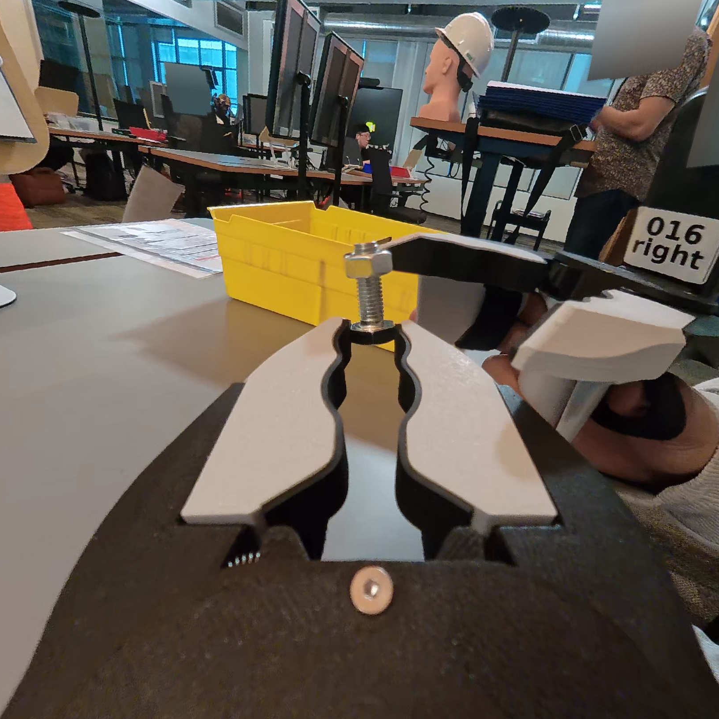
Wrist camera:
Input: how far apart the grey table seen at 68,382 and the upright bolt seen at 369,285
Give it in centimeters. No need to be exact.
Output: 27 cm
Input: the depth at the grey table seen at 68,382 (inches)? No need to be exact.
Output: 11 in
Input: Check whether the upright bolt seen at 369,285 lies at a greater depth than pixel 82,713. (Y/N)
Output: Y
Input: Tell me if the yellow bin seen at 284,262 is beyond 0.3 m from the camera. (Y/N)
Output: Y
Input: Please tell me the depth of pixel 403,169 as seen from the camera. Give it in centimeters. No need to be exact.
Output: 450 cm
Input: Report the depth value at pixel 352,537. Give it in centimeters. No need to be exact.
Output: 20 cm
